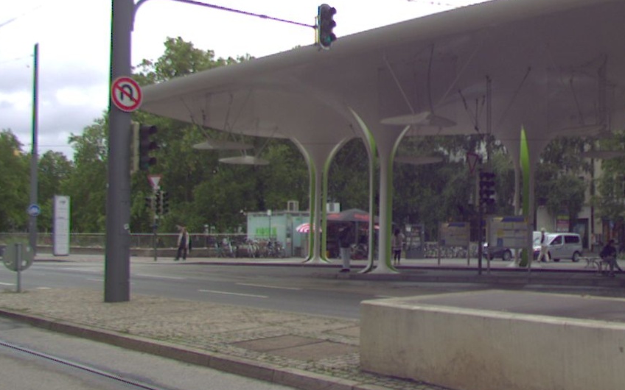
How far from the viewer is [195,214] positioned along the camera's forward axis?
262 ft

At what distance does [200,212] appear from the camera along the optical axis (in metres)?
83.4

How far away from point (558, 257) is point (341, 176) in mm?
38597

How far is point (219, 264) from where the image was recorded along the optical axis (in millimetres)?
37010

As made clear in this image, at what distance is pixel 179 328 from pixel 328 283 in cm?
1418

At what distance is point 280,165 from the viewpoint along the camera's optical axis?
7382 centimetres

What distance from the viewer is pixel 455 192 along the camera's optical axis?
63.0 meters

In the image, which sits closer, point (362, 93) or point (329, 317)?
point (329, 317)

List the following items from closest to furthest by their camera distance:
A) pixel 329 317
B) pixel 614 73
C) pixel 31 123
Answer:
pixel 329 317 → pixel 614 73 → pixel 31 123

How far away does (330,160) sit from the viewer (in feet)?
120

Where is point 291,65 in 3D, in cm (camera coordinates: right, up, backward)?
(-52, 363, -2182)

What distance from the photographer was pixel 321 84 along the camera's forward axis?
77.9 feet

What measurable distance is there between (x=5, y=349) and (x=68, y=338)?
909 millimetres

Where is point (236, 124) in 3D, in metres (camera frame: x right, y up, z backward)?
(-3.34, 3.12, -34.96)

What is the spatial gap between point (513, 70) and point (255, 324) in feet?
55.6

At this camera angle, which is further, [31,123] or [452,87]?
[31,123]

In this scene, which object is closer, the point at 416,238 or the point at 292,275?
the point at 292,275

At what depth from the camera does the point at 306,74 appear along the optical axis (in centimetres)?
2269

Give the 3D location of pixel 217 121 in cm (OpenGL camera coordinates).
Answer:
(-406, 316, -3415)

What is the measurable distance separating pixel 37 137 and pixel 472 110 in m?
26.7

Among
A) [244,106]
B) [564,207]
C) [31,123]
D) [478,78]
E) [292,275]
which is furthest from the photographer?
[564,207]

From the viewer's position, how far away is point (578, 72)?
78.6 ft

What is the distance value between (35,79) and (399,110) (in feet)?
91.2
